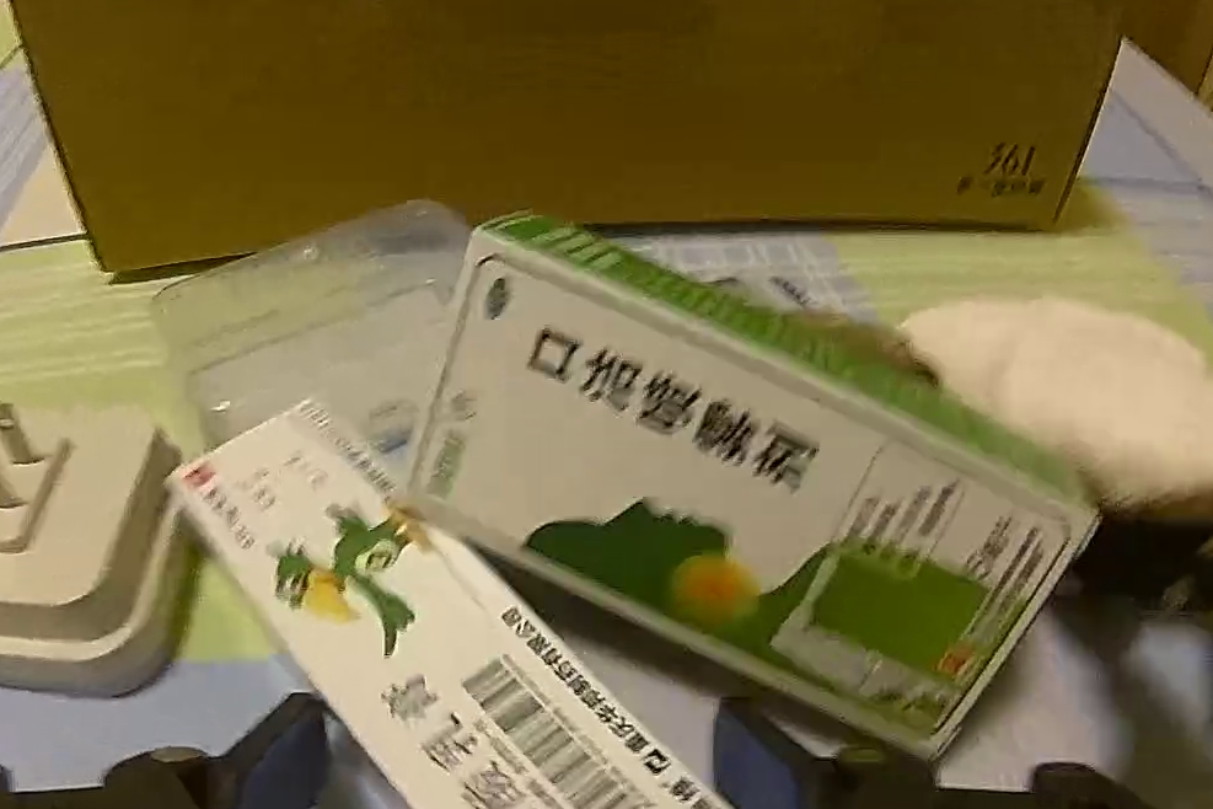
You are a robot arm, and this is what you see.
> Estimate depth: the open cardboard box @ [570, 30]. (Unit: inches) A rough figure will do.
9 inches
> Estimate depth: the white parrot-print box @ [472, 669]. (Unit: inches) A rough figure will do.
6 inches
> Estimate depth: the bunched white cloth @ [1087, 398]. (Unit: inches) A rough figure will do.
6 inches
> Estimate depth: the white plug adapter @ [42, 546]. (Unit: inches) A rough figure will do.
7 inches
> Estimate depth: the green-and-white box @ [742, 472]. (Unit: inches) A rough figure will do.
6 inches
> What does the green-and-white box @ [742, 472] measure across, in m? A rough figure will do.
0.06 metres
